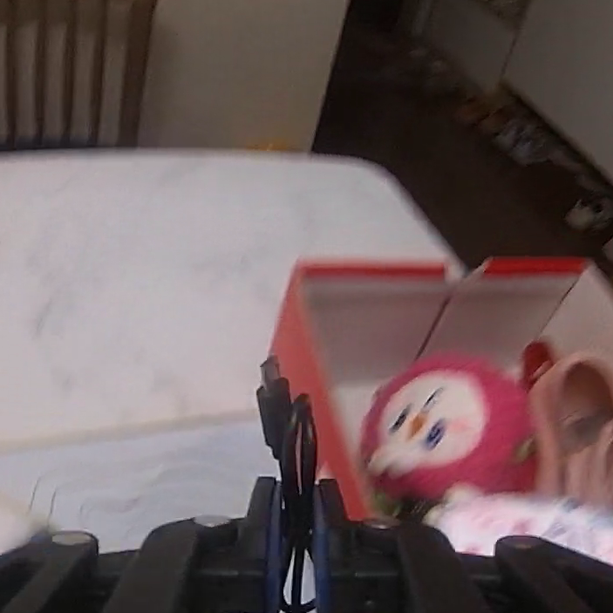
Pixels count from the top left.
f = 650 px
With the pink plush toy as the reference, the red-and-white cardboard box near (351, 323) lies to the left in the picture.
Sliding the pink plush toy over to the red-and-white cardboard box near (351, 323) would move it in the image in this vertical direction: up.
